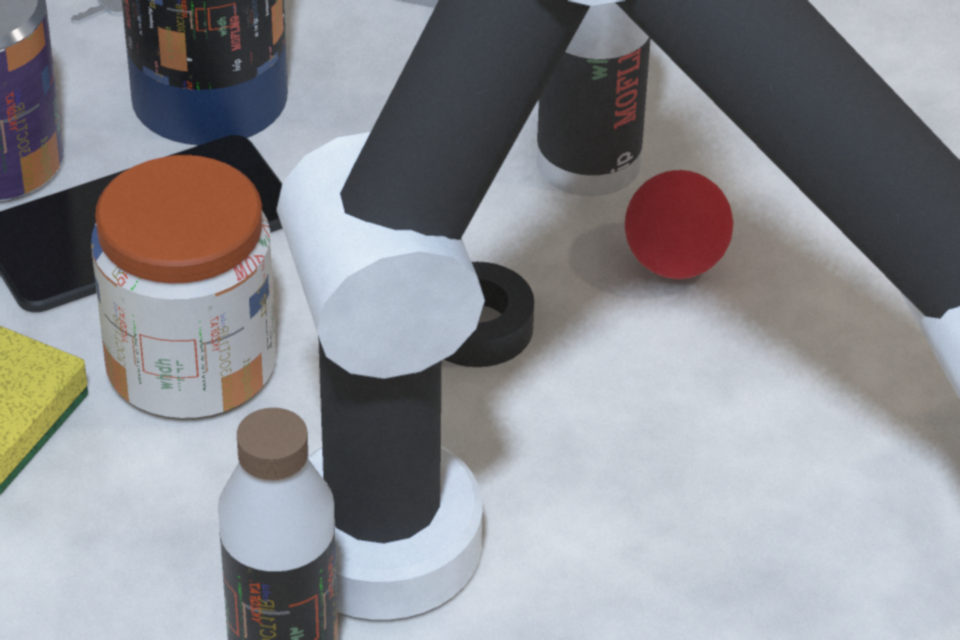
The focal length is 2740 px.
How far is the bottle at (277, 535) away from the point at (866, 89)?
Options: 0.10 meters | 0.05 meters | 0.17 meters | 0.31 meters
0.31 meters
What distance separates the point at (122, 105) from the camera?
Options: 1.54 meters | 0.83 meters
1.54 meters
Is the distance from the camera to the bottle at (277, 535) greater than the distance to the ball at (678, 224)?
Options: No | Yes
No
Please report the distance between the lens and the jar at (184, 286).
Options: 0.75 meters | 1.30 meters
1.30 meters
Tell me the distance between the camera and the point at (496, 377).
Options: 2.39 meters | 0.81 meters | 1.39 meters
1.39 meters
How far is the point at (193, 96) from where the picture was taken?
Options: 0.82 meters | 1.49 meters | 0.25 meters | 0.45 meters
1.49 meters
